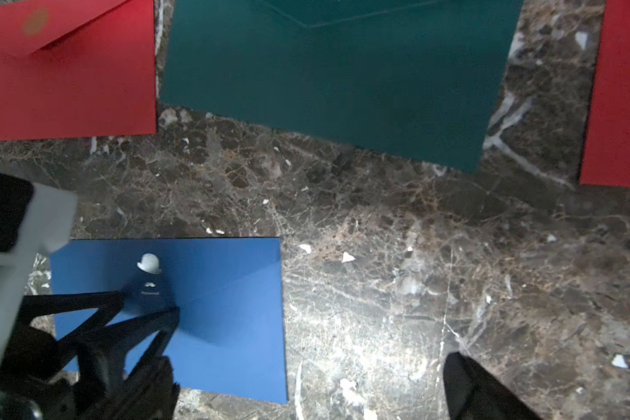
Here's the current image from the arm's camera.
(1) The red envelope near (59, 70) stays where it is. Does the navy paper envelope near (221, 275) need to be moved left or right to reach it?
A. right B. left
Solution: B
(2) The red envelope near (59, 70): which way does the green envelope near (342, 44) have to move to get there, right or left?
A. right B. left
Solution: B
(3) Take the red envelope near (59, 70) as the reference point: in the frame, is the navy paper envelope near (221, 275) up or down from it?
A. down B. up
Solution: A
